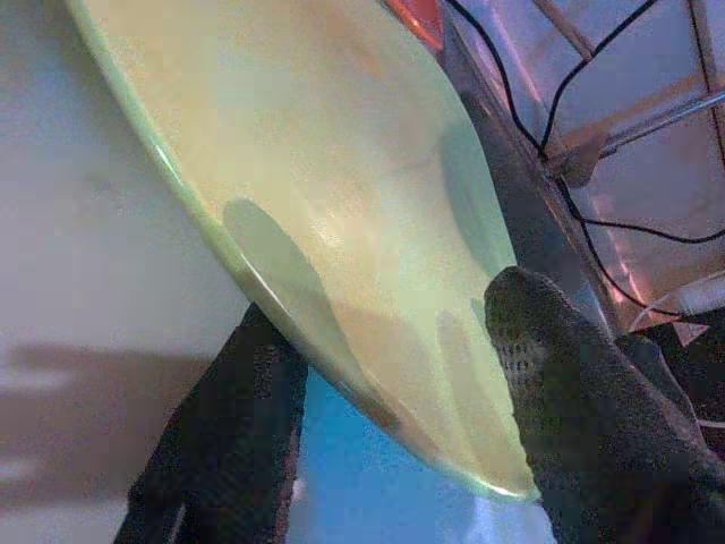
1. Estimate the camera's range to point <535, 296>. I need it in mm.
89 mm
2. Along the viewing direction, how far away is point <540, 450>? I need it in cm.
7.7 cm
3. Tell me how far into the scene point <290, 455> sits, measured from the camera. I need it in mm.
69 mm
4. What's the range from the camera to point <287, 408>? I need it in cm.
7.0 cm
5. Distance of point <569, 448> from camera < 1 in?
No
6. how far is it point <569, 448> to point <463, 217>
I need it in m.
0.160 m
